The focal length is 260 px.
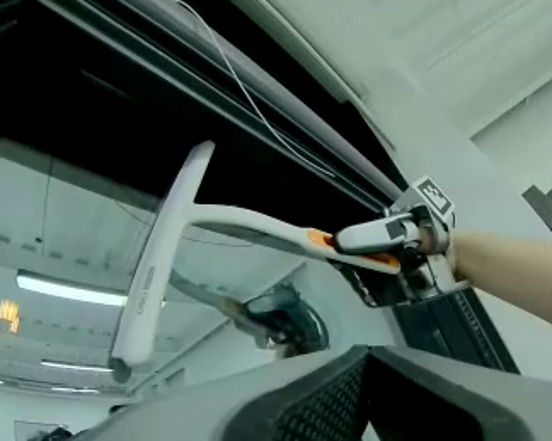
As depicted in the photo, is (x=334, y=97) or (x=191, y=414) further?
(x=334, y=97)

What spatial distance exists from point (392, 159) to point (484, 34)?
1413mm

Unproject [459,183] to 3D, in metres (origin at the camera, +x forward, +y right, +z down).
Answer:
(0.629, 0.533, -0.118)

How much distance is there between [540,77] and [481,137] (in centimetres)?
79.8

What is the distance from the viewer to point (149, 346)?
15.6 centimetres

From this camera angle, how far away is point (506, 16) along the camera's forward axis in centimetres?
97.4

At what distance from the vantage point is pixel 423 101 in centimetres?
82.7

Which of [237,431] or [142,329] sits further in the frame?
[142,329]

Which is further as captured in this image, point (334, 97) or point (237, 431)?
point (334, 97)

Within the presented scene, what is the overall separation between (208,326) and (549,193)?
3663 mm

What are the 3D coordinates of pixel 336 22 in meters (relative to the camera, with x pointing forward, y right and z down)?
(1.143, 0.245, -1.041)

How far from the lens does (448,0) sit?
3.272ft

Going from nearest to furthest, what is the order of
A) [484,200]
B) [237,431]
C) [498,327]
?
[237,431], [498,327], [484,200]

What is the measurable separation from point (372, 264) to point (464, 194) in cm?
57.7

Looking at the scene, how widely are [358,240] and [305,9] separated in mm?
1130

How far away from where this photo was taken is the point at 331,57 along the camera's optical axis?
103.0 centimetres

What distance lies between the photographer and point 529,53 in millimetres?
1130

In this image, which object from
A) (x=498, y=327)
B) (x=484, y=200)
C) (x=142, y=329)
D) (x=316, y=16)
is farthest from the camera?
(x=316, y=16)

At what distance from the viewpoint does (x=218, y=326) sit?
3.362 m

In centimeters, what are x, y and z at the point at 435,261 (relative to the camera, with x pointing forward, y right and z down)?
(24.7, 17.4, 4.7)

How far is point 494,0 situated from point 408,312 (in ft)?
6.387

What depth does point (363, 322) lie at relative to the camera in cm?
69.5

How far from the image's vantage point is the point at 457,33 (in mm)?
1144
